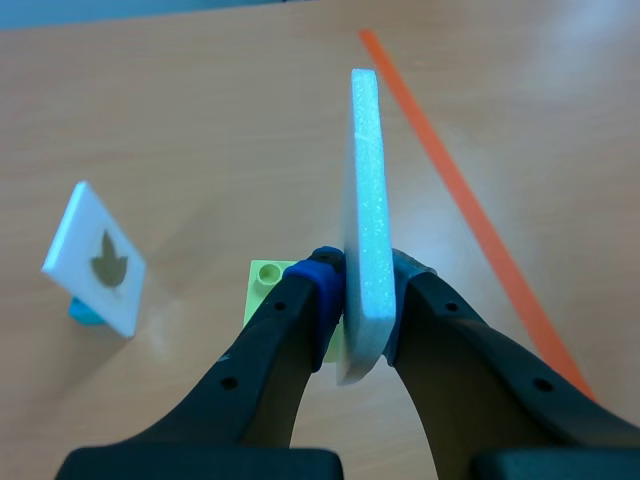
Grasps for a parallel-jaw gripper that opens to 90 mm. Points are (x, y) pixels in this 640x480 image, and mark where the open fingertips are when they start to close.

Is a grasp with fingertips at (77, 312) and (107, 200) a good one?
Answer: Yes

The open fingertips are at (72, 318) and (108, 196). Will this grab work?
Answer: Yes

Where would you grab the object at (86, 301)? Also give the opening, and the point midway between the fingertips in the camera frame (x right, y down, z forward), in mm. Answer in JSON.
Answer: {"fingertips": [[44, 319], [134, 197]], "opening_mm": 87, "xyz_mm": [-134, 3, 227]}

